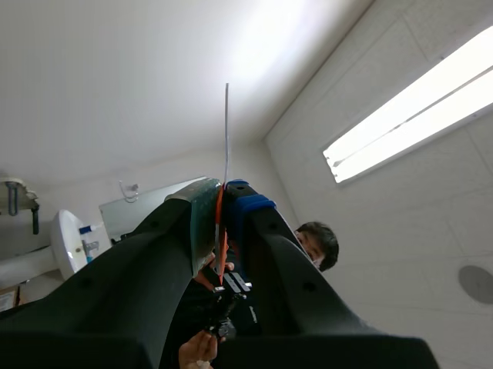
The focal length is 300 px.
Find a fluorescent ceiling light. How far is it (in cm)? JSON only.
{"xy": [456, 88], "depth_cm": 122.6}
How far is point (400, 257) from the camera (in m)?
1.823
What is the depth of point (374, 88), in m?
1.585
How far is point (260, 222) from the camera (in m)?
0.092
